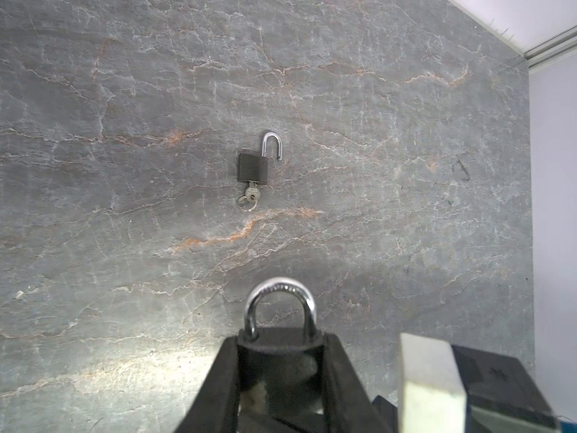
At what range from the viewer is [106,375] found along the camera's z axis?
0.204 metres

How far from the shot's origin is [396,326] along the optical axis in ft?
1.146

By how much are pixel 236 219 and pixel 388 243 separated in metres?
0.218

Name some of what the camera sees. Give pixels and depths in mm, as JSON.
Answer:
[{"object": "shackle", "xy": [309, 305], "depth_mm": 90}]

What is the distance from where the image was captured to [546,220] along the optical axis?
523 millimetres

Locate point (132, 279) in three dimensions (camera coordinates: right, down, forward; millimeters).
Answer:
(-143, 54, 216)

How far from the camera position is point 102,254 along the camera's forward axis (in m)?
0.207

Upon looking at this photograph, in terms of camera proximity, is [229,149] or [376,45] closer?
[229,149]

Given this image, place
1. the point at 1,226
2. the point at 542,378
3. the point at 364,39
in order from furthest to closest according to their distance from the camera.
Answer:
the point at 542,378 > the point at 364,39 > the point at 1,226

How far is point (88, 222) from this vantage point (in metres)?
0.204

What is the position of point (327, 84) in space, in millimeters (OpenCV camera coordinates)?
(51, -164, 325)

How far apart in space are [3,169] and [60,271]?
0.088 m

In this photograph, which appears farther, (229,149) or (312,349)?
(229,149)

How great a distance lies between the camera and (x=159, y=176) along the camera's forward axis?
0.758 feet

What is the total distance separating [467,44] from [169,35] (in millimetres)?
529

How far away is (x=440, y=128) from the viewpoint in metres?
0.420

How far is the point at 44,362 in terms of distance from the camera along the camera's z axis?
0.187 m

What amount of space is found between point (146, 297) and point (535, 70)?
861 mm
